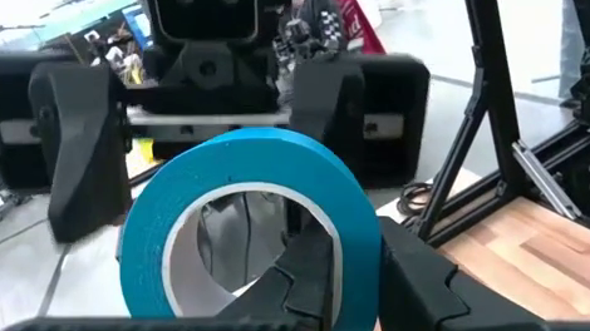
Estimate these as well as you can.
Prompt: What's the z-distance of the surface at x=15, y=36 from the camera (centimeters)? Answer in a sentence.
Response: In camera coordinates, the surface at x=15, y=36 has a depth of 481.2 cm.

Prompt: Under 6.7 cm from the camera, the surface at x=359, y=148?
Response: No.

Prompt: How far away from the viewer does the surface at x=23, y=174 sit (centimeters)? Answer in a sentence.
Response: The surface at x=23, y=174 appears at a camera distance of 17.9 cm.

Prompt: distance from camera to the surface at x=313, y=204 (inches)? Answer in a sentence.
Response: The range from the camera to the surface at x=313, y=204 is 3.5 in.

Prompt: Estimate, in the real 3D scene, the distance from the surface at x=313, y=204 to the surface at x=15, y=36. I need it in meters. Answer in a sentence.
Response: A straight line from the surface at x=313, y=204 to the surface at x=15, y=36 would be 5.890 m long.

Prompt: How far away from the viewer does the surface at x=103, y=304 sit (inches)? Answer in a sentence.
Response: The surface at x=103, y=304 lies at roughly 107.2 in from the camera.

